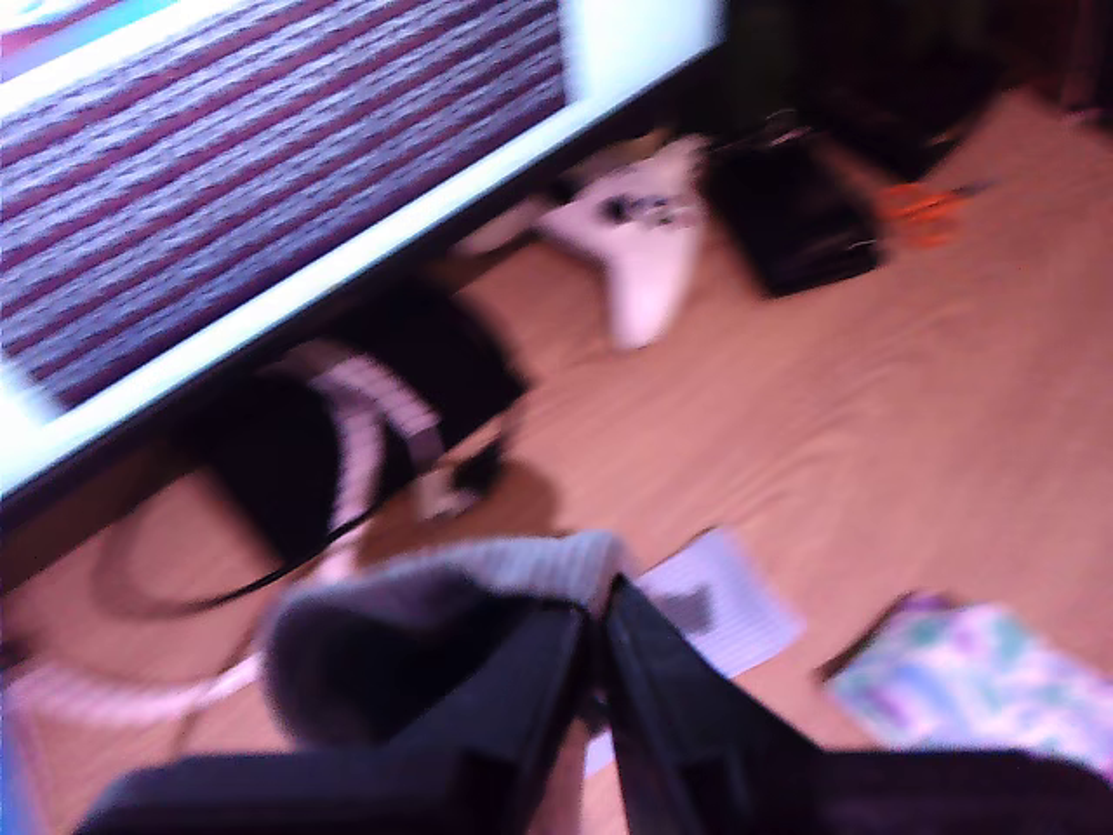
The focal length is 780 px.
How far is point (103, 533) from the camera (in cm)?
43.2
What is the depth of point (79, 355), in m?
0.30
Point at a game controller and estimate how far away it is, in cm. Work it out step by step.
Pixel: (639, 218)
Endpoints: (613, 172), (688, 285)
Span in the image = √((688 - 613)² + (285 - 172)²) = 136 px
Physical span ≈ 8.7 cm
Distance = focal length × physical span / span in the image = 780 × 8.7 / 136 = 49.9 cm
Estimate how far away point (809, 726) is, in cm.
38.5
